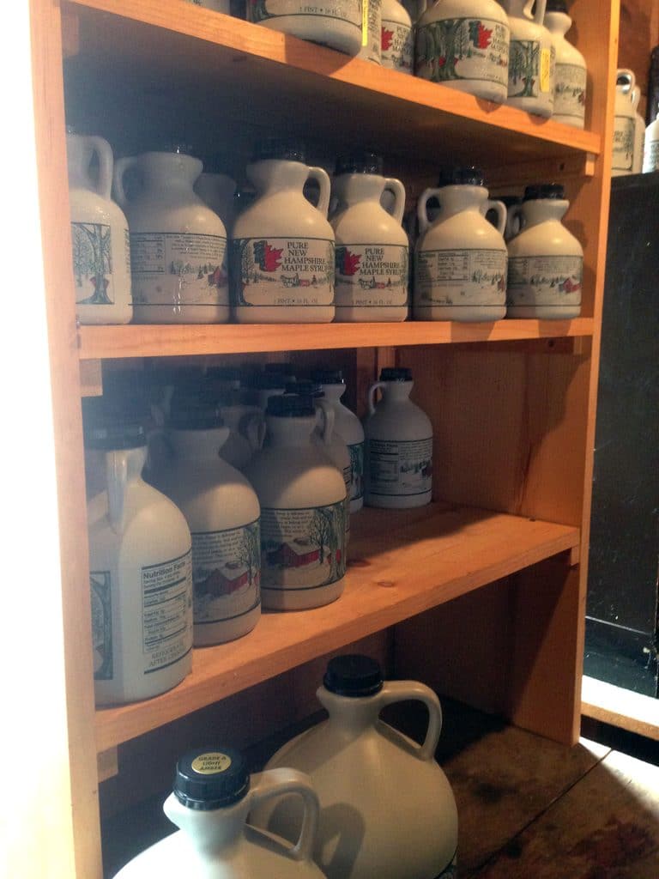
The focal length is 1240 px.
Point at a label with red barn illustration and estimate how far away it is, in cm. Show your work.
Location: (226, 573)
Edge pixels: (215, 621), (235, 528)
Size in pixels = √((235 - 215)² + (621 - 528)²) = 95 px
True size ≈ 8.5 cm
Distance = focal length · true size / size in pixels = 1240 · 8.5 / 95 = 110.9 cm
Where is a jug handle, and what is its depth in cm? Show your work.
Location: (283, 788)
Edge pixels: (270, 769), (310, 858)
Size in pixels = √((310 - 270)² + (858 - 769)²) = 98 px
True size ≈ 8.6 cm
Distance = focal length · true size / size in pixels = 1240 · 8.6 / 98 = 108.8 cm
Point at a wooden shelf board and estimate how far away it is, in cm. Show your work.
Location: (306, 335)
Edge pixels: (78, 342), (591, 328)
Size in pixels = √((591 - 78)² + (342 - 328)²) = 513 px
True size ≈ 44.6 cm
Distance = focal length · true size / size in pixels = 1240 · 44.6 / 513 = 107.8 cm
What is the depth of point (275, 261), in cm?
110.1
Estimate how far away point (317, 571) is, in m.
1.201
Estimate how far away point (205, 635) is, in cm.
110.7
